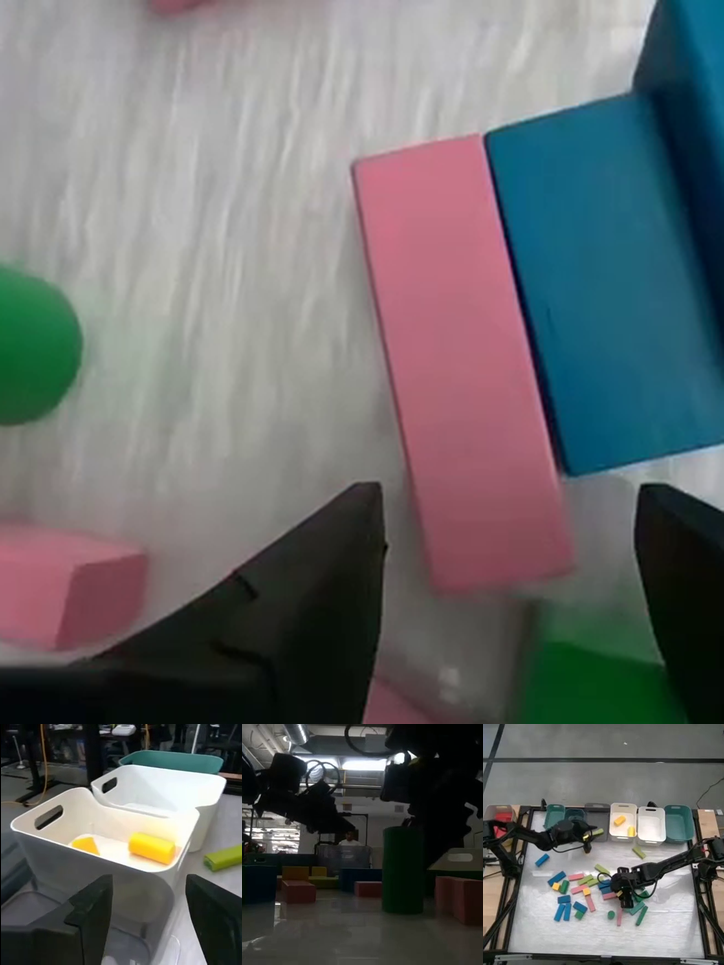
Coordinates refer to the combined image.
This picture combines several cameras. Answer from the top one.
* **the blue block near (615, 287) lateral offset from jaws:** right: 18 mm
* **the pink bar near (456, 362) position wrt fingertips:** left: 7 mm, up: 20 mm and forward: 16 mm
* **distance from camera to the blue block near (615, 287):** 115 mm
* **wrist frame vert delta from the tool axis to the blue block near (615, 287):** up: 32 mm
